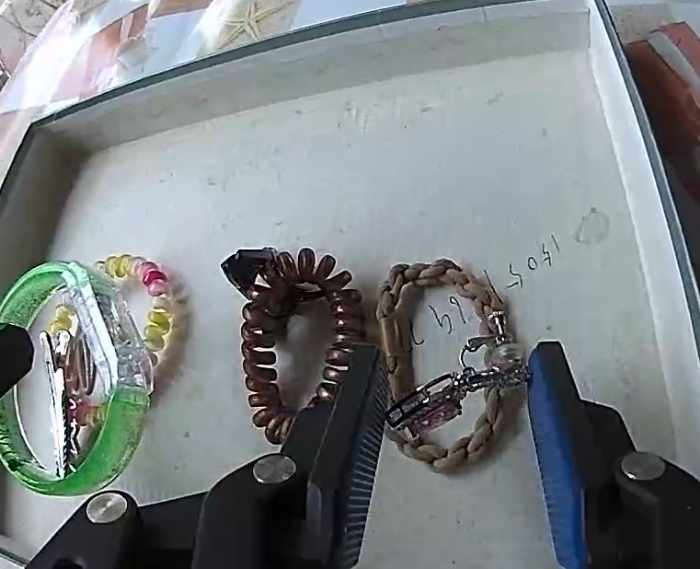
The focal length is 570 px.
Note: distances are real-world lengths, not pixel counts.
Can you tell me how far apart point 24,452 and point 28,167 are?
0.547ft

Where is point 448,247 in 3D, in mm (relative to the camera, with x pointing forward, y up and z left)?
(186, 12, -33)

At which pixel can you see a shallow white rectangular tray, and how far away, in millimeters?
[323, 163], 221 millimeters

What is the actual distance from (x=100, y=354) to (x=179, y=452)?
5.1 centimetres

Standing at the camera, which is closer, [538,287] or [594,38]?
[538,287]

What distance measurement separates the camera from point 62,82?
0.344 m

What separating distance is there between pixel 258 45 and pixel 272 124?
0.036 metres

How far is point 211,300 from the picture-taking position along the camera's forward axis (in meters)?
0.212

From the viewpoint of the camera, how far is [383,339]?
173 millimetres

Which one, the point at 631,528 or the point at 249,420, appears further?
the point at 249,420

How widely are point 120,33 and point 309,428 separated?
357 mm

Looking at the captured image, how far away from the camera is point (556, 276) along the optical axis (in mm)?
168

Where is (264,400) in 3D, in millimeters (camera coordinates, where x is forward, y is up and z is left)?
(174, -36, 27)

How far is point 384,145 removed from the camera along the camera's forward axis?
0.706 ft

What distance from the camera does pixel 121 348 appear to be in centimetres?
15.7

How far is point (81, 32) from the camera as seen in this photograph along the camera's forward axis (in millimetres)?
370

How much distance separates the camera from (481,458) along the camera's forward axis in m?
0.153

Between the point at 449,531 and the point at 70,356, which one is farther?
the point at 70,356
